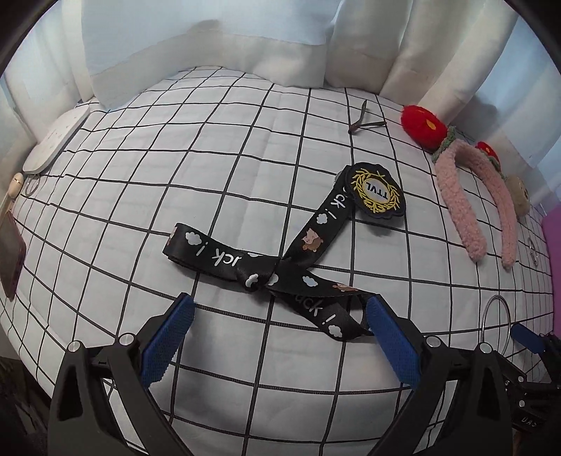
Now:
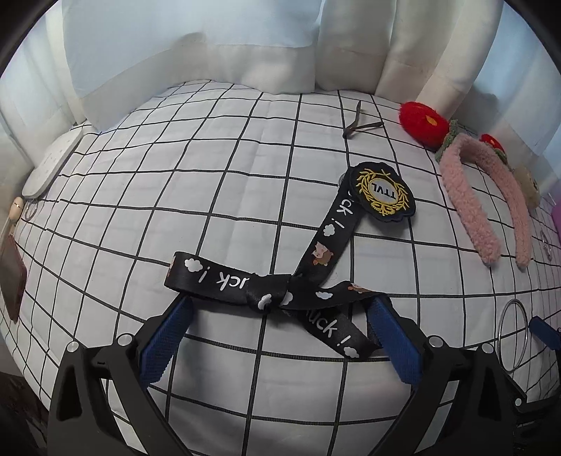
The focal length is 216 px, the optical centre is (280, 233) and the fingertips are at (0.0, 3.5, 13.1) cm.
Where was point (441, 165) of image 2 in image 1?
[437, 166]
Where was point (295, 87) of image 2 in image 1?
[305, 81]
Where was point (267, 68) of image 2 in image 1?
[281, 61]
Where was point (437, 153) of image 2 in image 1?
[433, 155]
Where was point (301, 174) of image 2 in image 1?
[309, 163]
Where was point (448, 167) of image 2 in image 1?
[443, 169]
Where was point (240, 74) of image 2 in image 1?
[253, 64]
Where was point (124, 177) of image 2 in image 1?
[136, 154]
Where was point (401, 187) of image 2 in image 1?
[394, 189]
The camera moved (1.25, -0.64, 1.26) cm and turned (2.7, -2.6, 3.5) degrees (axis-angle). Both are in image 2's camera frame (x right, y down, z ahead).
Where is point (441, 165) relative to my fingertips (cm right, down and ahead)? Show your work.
Same point in image 1: (437, 166)
Lens distortion: too large to triangulate
Depth: about 15.6 cm
Right of the camera: about 15.5 cm
Down from the camera: about -6.6 cm
From the fingertips = (right, down, depth) - fingertips = (15.5, -6.6, 15.6) - (0.0, 3.5, 13.1) = (15.5, -10.1, 2.5) cm
If I closed now, would that point be between the fingertips? no
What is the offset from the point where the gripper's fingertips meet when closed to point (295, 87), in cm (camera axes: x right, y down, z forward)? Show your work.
Same point in image 1: (305, 81)
Lens distortion: too large to triangulate
Depth: about 20.9 cm
Right of the camera: about 1.7 cm
Down from the camera: about -17.1 cm
From the fingertips = (right, down, depth) - fingertips = (1.7, -17.1, 20.9) - (0.0, 3.5, 13.1) = (1.7, -20.6, 7.8) cm
If I closed now, would that point be between the fingertips? no
